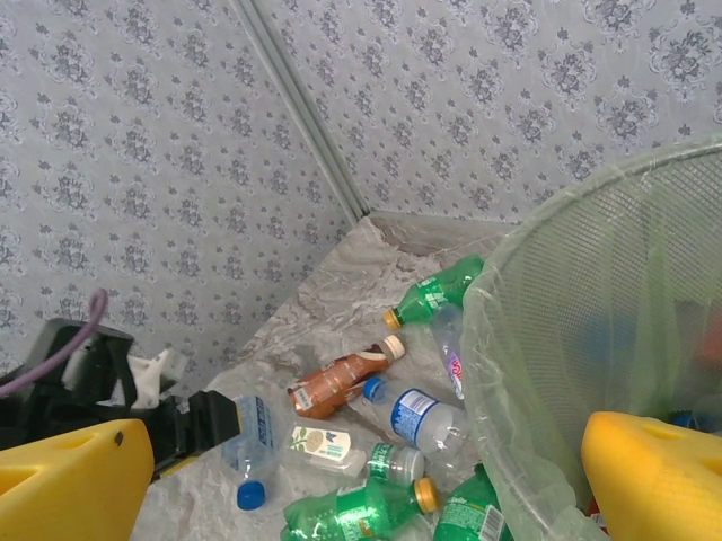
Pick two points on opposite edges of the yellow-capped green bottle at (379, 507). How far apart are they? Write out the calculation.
Physical size ~ 16.2 cm
Endpoints: (283, 514), (439, 504)
Size in the image = sqrt((439 - 283)**2 + (514 - 504)**2) = 156 px
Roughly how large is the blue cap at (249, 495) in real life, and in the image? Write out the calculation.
Physical size ~ 3.3 cm
Endpoints: (237, 495), (265, 495)
Size in the image = 265 - 237 = 28 px
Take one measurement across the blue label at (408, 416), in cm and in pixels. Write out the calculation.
Physical size ~ 5.2 cm
Endpoints: (399, 434), (422, 391)
Size in the image = sqrt((422 - 399)**2 + (434 - 391)**2) = 49 px
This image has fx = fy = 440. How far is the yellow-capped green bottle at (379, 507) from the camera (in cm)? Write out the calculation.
Depth = focal length * physical size / size in the image = 440 * 16.2 / 156 = 45.7 cm
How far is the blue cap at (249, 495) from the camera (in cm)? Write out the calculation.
Depth = focal length * physical size / size in the image = 440 * 3.3 / 28 = 51.9 cm
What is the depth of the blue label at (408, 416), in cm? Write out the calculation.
Depth = focal length * physical size / size in the image = 440 * 5.2 / 49 = 46.7 cm
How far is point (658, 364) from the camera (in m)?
0.365
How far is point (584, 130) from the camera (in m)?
0.556
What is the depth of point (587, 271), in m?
0.296
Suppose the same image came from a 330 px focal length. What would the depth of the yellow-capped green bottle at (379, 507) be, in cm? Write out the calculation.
Depth = focal length * physical size / size in the image = 330 * 16.2 / 156 = 34.3 cm
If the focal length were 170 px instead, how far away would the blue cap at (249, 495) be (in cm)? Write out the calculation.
Depth = focal length * physical size / size in the image = 170 * 3.3 / 28 = 20.0 cm
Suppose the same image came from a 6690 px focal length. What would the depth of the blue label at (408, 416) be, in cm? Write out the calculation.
Depth = focal length * physical size / size in the image = 6690 * 5.2 / 49 = 710.0 cm
